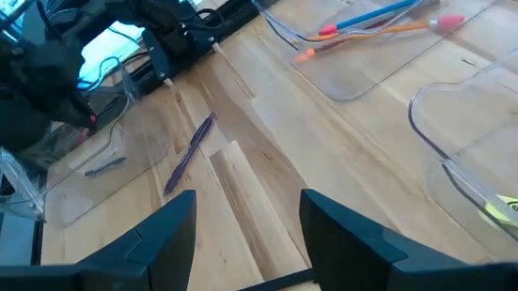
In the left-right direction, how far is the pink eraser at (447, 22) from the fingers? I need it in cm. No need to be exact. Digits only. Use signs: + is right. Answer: +25
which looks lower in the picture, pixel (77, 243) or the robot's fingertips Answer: Pixel (77, 243).
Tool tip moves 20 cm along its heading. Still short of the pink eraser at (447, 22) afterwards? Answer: Yes.
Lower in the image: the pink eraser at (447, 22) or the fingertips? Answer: The fingertips.
